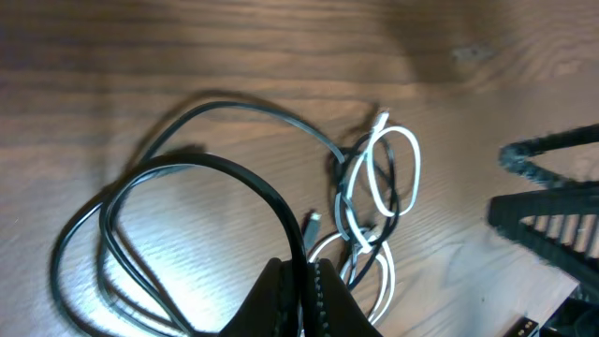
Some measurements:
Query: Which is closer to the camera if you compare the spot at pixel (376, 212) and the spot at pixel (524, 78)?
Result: the spot at pixel (376, 212)
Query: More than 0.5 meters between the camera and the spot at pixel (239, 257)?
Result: no
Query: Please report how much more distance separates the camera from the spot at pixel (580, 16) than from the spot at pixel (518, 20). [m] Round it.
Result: ~0.11 meters
